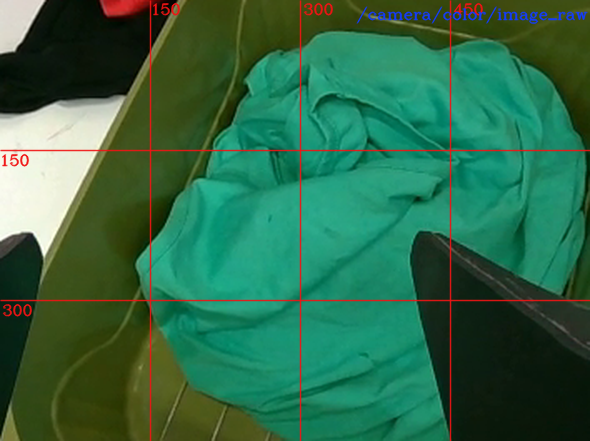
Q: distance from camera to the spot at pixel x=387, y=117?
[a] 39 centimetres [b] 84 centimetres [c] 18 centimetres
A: [a] 39 centimetres
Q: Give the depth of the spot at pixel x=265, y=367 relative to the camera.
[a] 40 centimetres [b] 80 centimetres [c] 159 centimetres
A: [a] 40 centimetres
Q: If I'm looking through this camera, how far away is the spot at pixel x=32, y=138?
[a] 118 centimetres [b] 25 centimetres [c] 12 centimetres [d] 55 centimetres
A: [d] 55 centimetres
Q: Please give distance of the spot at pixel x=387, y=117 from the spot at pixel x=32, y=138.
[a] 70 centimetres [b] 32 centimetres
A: [b] 32 centimetres
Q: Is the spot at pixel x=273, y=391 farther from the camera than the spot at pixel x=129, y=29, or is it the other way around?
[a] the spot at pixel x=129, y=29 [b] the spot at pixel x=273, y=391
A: [a] the spot at pixel x=129, y=29
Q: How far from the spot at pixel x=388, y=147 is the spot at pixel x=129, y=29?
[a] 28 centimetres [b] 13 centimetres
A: [a] 28 centimetres
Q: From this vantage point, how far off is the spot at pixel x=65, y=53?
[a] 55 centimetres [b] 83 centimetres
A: [a] 55 centimetres
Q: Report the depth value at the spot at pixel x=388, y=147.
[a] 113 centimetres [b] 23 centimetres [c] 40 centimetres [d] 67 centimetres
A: [c] 40 centimetres
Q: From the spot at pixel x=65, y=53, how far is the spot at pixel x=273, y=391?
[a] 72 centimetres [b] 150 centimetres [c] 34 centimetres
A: [c] 34 centimetres
